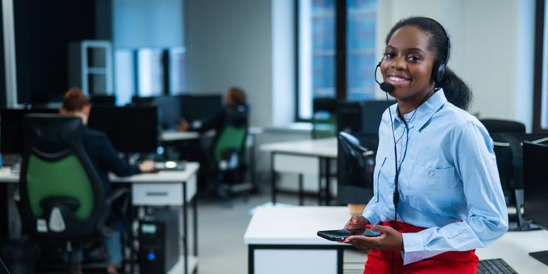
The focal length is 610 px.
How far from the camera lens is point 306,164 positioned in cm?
514

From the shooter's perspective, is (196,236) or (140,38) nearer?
(196,236)

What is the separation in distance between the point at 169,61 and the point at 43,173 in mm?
6290

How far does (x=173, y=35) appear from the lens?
8953 millimetres

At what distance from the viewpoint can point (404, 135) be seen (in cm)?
153

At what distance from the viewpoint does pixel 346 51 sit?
7297mm

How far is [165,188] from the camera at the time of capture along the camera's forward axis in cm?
390

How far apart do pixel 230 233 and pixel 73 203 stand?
2.21 meters

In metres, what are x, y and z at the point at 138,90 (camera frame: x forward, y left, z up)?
(10.18, 2.28, 0.78)

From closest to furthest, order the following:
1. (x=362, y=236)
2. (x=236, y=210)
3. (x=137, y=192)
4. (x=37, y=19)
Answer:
(x=362, y=236), (x=137, y=192), (x=236, y=210), (x=37, y=19)

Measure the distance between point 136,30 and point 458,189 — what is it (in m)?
8.72

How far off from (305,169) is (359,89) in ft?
8.04

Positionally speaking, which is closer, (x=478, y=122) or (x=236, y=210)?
(x=478, y=122)

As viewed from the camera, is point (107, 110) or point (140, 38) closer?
point (107, 110)

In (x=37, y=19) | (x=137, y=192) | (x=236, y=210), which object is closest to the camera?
(x=137, y=192)

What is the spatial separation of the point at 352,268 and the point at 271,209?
0.48 metres

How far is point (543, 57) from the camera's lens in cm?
548

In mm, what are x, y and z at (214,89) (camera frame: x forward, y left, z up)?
(8141, 802, 638)

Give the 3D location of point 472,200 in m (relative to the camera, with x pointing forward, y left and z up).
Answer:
(1.38, -0.45, -0.15)

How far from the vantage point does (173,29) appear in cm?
894

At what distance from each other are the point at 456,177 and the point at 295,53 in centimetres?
644

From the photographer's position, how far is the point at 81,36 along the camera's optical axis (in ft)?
33.0

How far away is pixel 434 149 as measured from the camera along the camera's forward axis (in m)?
1.44
